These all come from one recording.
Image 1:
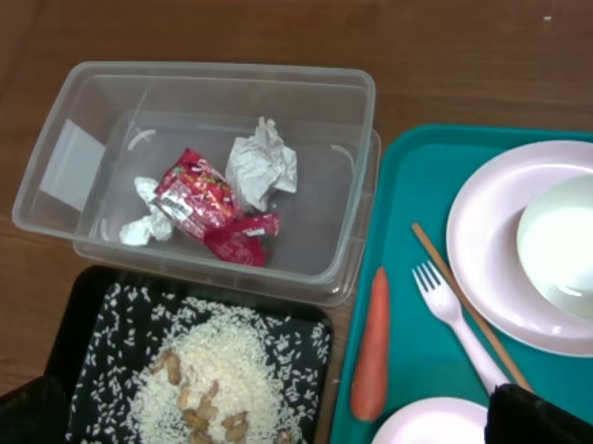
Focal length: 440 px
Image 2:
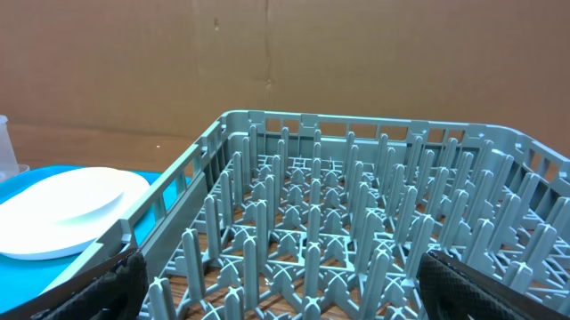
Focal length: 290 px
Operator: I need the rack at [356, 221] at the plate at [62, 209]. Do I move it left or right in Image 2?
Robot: left
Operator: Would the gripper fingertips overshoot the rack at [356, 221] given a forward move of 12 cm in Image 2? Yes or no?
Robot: No
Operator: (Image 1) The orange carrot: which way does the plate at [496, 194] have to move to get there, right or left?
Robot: left
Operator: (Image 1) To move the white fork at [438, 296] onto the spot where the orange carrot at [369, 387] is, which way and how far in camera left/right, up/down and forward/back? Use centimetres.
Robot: left by 6.6, down by 7.1, back by 2.5
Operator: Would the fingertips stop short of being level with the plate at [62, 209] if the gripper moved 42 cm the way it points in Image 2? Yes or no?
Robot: No
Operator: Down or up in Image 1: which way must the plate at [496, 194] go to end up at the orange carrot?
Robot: down
